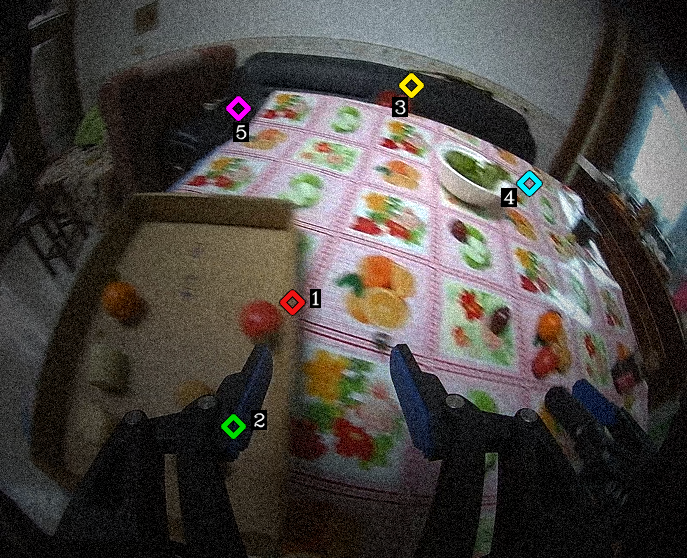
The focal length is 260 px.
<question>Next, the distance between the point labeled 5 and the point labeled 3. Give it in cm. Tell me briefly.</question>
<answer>The distance is about 98.5 cm.</answer>
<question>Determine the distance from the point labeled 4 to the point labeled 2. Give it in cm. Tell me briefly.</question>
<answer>Around 68.5 cm, point to point.</answer>
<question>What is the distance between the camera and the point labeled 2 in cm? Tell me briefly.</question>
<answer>6.7 cm from the camera.</answer>
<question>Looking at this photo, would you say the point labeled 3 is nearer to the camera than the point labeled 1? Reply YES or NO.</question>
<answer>NO</answer>
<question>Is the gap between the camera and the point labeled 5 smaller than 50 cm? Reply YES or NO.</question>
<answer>NO</answer>
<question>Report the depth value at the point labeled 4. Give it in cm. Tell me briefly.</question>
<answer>45.9 cm, roughly.</answer>
